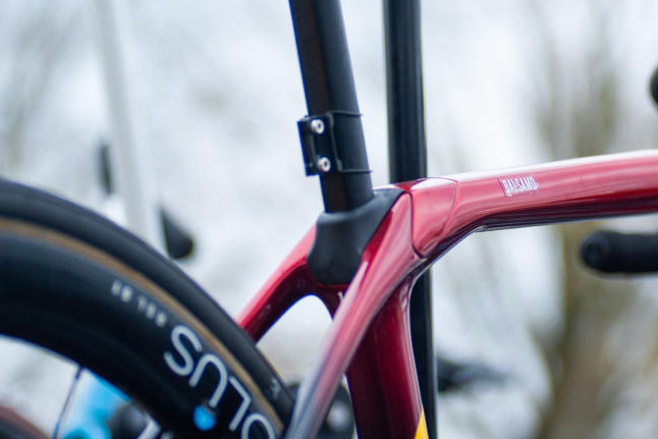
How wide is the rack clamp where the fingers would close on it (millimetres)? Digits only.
48
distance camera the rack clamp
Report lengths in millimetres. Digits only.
870
